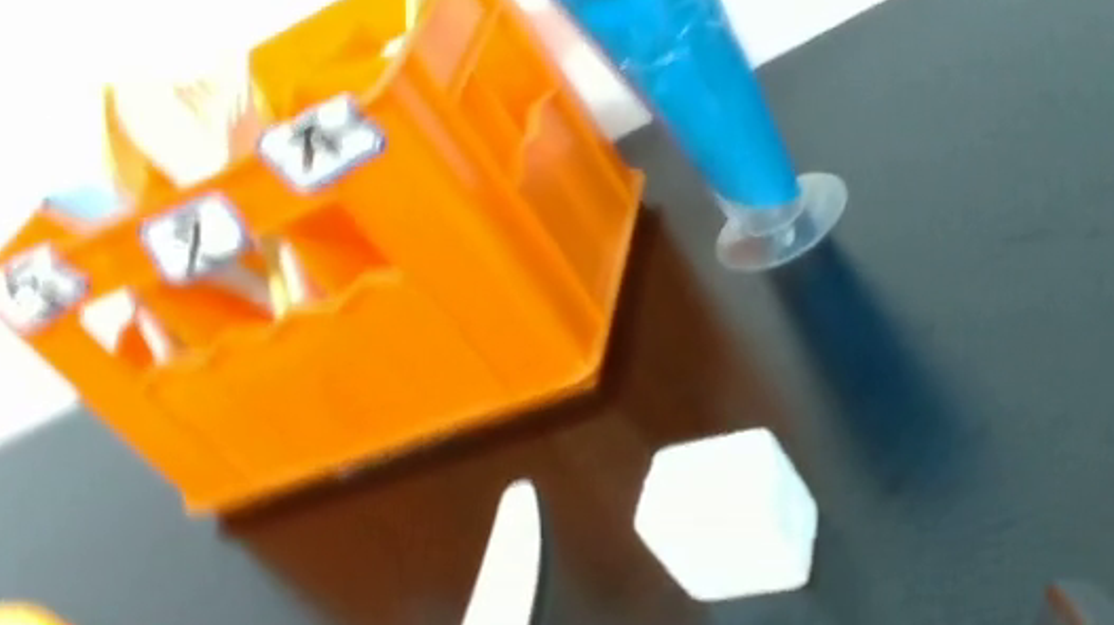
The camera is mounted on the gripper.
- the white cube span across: 2.0 inches
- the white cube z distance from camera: 12.6 inches
